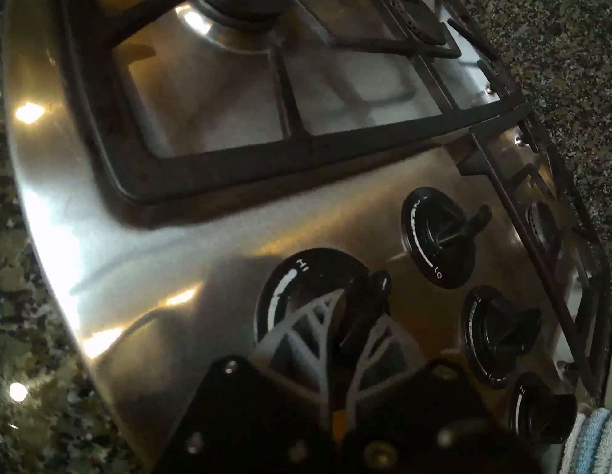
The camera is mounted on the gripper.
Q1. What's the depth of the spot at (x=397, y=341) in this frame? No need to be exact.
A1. 9cm

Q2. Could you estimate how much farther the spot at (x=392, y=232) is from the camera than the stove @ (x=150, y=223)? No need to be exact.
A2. 6cm

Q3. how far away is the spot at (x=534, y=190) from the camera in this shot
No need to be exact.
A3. 30cm

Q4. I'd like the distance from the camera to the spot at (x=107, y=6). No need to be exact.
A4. 13cm

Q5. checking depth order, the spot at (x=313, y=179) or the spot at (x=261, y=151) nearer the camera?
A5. The spot at (x=261, y=151)

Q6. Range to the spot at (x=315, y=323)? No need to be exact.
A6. 10cm

